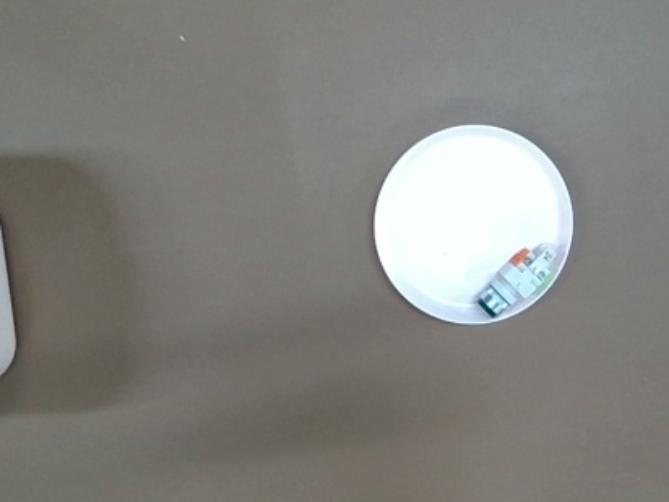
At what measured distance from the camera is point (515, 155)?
1.906 ft

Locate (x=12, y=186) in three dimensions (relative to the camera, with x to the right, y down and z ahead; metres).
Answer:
(-0.310, -0.061, 0.647)

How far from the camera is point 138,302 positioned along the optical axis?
643 millimetres

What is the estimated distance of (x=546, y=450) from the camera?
0.605 m

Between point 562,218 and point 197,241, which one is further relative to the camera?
point 197,241

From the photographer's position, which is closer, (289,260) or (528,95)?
(528,95)

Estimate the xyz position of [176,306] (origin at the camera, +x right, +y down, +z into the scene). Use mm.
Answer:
(-155, 56, 639)

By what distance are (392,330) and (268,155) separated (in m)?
0.206

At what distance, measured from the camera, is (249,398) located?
639 mm

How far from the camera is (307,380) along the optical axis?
2.064ft

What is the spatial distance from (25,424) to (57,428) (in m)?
0.034

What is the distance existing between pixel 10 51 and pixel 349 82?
1.051 feet

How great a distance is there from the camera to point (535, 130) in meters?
0.580

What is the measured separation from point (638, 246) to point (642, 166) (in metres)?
0.075

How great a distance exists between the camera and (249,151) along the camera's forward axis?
0.616 meters

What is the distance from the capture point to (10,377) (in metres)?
0.668

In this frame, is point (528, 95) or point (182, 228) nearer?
point (528, 95)

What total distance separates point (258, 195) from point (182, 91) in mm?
119

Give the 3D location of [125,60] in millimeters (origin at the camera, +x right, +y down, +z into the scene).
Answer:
(-193, -176, 622)

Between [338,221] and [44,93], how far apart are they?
0.303m

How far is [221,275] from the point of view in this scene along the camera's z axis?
0.630m
